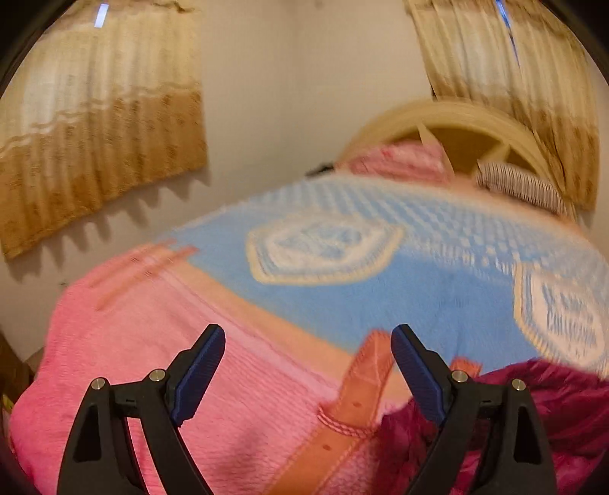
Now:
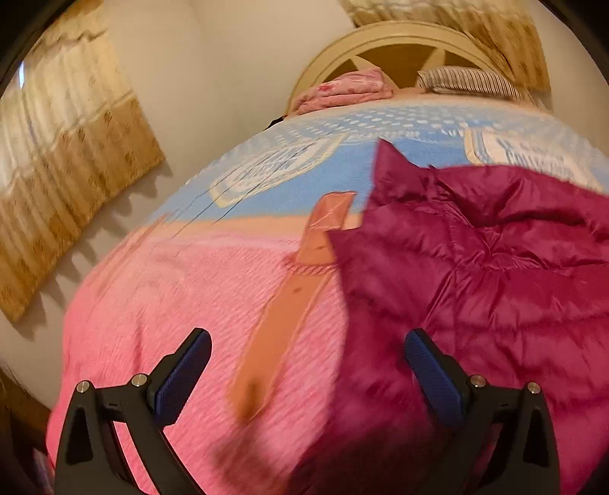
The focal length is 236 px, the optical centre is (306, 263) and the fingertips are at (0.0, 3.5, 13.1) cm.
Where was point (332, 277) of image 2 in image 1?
[362, 444]
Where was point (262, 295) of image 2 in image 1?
[290, 439]
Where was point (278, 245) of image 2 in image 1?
[314, 382]
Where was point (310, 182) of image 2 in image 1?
[361, 301]
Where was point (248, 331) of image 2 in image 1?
[272, 471]
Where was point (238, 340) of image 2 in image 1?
[262, 477]
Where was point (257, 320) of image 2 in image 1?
[282, 465]
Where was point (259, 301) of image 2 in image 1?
[287, 446]
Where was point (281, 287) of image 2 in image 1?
[311, 437]
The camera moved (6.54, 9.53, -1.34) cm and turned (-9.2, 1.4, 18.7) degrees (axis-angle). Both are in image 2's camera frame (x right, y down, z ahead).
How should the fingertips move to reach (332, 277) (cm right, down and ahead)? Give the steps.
In image 1: (362, 444)
Lens distortion: too large to triangulate
Depth ≈ 18.7 cm
Right of the camera = (x - centre x) × depth / focal length = (332 - 306) × 18.7 / 236 = 2.1 cm
Down from the camera = (y - centre y) × depth / focal length = (277 - 263) × 18.7 / 236 = 1.1 cm
From the fingertips = (right, down, depth) - fingertips = (2.1, 1.1, 18.7) - (0.0, 3.5, 13.1) = (2.1, -2.4, 5.6) cm
Is that point where the fingertips would close? no
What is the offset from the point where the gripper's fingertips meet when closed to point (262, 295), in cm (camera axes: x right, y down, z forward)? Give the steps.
In image 1: (290, 439)
Lens distortion: too large to triangulate
Depth ≈ 19.7 cm
Right of the camera = (x - centre x) × depth / focal length = (262 - 306) × 19.7 / 236 = -3.7 cm
Down from the camera = (y - centre y) × depth / focal length = (295 - 263) × 19.7 / 236 = 2.7 cm
From the fingertips = (right, down, depth) - fingertips = (-3.7, 2.7, 19.7) - (0.0, 3.5, 13.1) = (-3.7, -0.8, 6.6) cm
Is that point where the fingertips would close? no
